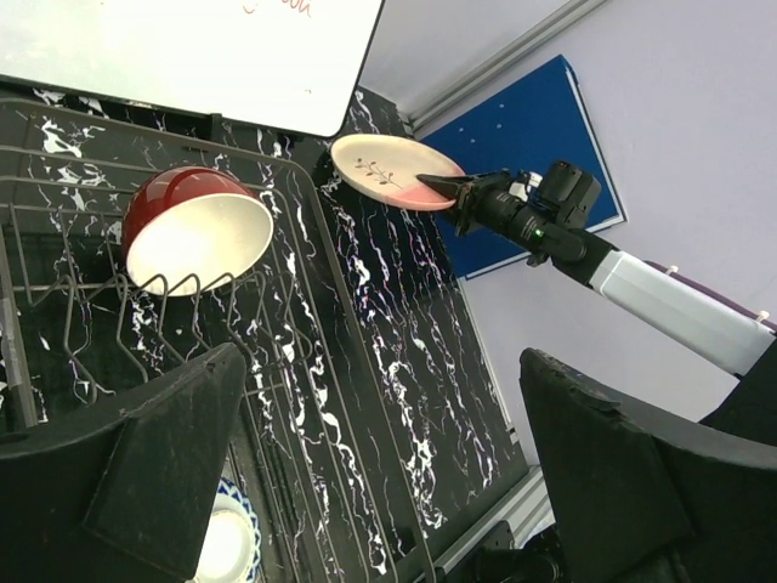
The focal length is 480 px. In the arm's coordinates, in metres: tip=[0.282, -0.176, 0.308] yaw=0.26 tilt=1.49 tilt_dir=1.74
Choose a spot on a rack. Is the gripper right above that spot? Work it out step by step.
Rack: pixel (109, 337)
Spot straight below the gripper: (60, 483)
Error right in the picture ≈ -0.004 m
Error up in the picture ≈ 0.111 m
Picture right, in the arm's axes = (cos(yaw), sin(yaw)) = (cos(0.26), sin(0.26)) = (0.966, 0.257)
Picture up, in the arm's axes = (-sin(yaw), cos(yaw)) = (-0.257, 0.966)
Move = error right × picture right + error up × picture up = -0.004 × (0.966, 0.257) + 0.111 × (-0.257, 0.966) = (-0.032, 0.106) m
New position = tip + move = (0.282, -0.176) + (-0.032, 0.106) = (0.250, -0.070) m
Length of the move = √((-0.032)² + 0.106²) = 0.111 m
Lined up (within 0.02 m)? 0.111 ≥ 0.02, so no
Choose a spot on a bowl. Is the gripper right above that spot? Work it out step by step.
Bowl: pixel (192, 221)
Spot straight below the gripper: (60, 483)
Error right in the picture ≈ -0.006 m (measured in the arm's xy plane; from this camera angle, the point appears right of the landing spot)
Error up in the picture ≈ 0.166 m
Picture right, in the arm's axes = (cos(yaw), sin(yaw)) = (cos(0.26), sin(0.26)) = (0.966, 0.257)
Picture up, in the arm's axes = (-sin(yaw), cos(yaw)) = (-0.257, 0.966)
Move = error right × picture right + error up × picture up = -0.006 × (0.966, 0.257) + 0.166 × (-0.257, 0.966) = (-0.048, 0.159) m
New position = tip + move = (0.282, -0.176) + (-0.048, 0.159) = (0.234, -0.017) m
Length of the move = √((-0.048)² + 0.159²) = 0.166 m
Lined up (within 0.02 m)? 0.166 ≥ 0.02, so no
